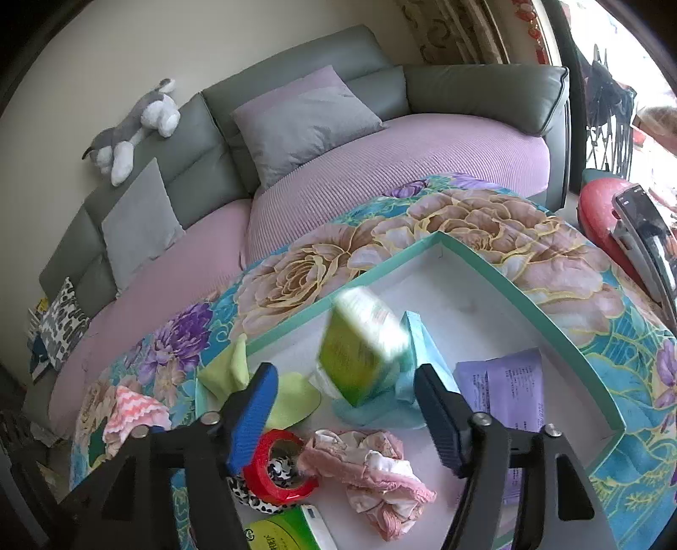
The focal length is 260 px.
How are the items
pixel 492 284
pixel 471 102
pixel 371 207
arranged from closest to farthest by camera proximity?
pixel 492 284
pixel 371 207
pixel 471 102

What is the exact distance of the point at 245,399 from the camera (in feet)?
0.273

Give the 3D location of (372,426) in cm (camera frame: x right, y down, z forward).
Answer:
(1.9, 8.5, 15.8)

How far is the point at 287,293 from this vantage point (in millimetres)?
319

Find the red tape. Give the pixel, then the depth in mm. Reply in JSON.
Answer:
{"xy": [279, 466], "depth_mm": 150}

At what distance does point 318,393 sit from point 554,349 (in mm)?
188

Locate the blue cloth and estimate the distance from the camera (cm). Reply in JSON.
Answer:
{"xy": [372, 411], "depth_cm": 14.8}

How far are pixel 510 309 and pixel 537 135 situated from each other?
2.019ft

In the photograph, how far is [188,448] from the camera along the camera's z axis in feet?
0.188

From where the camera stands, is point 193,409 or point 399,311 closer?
point 399,311

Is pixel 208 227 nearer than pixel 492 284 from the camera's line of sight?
No

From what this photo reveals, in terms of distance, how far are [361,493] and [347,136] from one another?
0.783 meters

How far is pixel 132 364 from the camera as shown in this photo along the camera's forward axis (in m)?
0.379

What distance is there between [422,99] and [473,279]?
908 mm

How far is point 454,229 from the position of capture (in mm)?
270

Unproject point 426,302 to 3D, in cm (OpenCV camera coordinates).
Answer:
(7.3, 0.4, 22.1)

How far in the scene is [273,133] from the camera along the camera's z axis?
642mm

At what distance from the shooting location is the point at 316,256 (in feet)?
1.142

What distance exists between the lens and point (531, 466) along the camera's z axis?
5.3cm

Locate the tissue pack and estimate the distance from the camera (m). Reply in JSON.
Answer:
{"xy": [364, 347], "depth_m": 0.128}
